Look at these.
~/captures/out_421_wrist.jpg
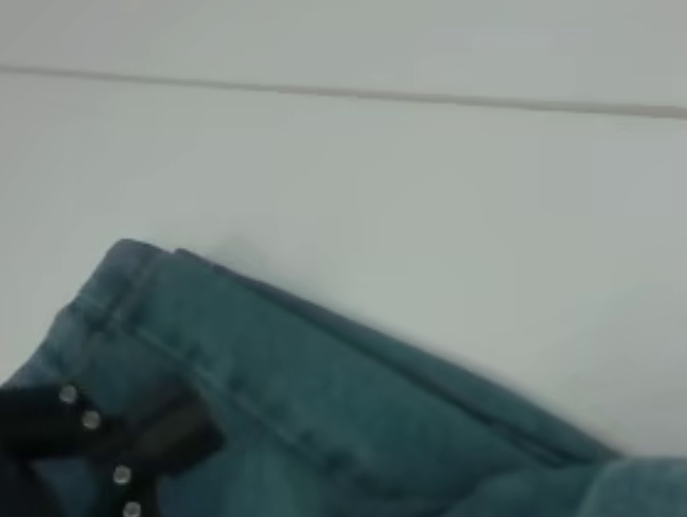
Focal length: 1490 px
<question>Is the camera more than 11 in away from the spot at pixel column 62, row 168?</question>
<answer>Yes.</answer>
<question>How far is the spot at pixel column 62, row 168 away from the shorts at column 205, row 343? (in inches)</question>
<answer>Approximately 6.4 in.</answer>
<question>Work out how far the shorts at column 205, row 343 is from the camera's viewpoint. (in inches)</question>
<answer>Approximately 21.2 in.</answer>
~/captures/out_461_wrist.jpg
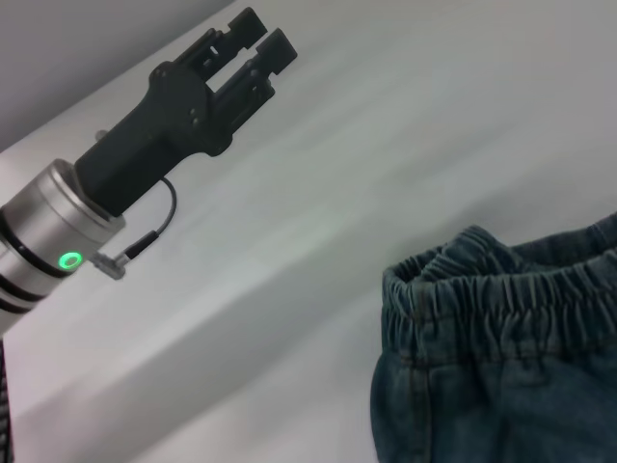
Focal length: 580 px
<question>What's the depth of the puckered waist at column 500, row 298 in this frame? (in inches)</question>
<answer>Approximately 13.1 in.</answer>
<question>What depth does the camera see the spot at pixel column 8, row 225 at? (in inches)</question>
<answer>Approximately 12.4 in.</answer>
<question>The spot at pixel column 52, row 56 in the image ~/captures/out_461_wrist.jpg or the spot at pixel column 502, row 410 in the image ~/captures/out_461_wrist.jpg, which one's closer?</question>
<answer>The spot at pixel column 502, row 410 in the image ~/captures/out_461_wrist.jpg.</answer>
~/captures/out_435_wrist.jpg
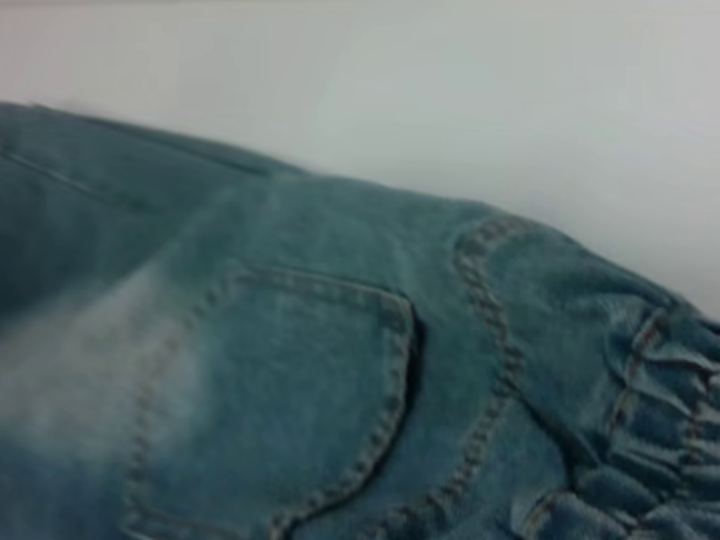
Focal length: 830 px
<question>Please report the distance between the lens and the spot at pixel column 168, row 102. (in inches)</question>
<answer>Approximately 18.8 in.</answer>
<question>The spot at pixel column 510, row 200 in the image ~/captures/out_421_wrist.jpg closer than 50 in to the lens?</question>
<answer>Yes.</answer>
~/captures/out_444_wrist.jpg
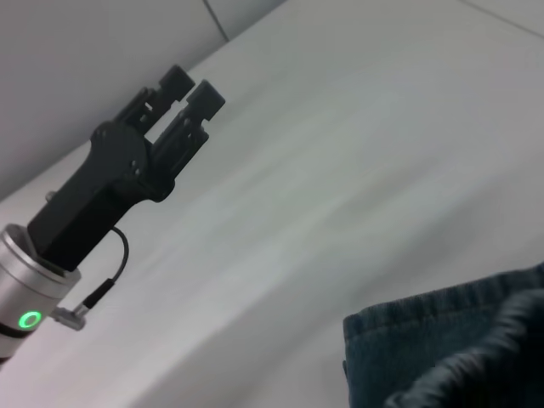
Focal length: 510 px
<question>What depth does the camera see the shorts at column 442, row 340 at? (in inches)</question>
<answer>Approximately 12.5 in.</answer>
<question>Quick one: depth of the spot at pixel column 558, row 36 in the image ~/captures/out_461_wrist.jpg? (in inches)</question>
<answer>Approximately 17.6 in.</answer>
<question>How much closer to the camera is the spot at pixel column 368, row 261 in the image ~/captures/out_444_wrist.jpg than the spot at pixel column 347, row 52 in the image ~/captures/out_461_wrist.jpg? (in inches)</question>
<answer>5.7 in.</answer>
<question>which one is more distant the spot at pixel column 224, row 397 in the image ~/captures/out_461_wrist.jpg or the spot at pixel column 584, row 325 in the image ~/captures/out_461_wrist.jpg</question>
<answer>The spot at pixel column 224, row 397 in the image ~/captures/out_461_wrist.jpg.</answer>
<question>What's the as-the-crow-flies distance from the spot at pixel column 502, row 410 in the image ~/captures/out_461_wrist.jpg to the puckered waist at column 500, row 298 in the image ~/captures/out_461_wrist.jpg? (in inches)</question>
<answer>Approximately 2.4 in.</answer>
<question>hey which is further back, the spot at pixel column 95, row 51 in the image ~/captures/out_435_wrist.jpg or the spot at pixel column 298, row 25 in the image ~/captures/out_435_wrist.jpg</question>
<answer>The spot at pixel column 95, row 51 in the image ~/captures/out_435_wrist.jpg.</answer>
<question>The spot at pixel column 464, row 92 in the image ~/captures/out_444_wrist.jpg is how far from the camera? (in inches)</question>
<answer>Approximately 17.3 in.</answer>
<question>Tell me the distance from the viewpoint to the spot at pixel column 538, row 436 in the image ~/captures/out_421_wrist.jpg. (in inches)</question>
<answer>Approximately 17.2 in.</answer>
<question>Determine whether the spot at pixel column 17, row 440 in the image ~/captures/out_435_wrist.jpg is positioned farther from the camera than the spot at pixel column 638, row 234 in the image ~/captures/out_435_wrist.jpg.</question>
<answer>Yes.</answer>
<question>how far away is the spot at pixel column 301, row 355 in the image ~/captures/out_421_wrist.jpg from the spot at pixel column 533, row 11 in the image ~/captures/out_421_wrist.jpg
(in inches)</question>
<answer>Approximately 6.1 in.</answer>
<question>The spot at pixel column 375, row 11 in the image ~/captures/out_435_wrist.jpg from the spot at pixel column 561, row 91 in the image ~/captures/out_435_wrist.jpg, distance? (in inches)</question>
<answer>Approximately 4.8 in.</answer>
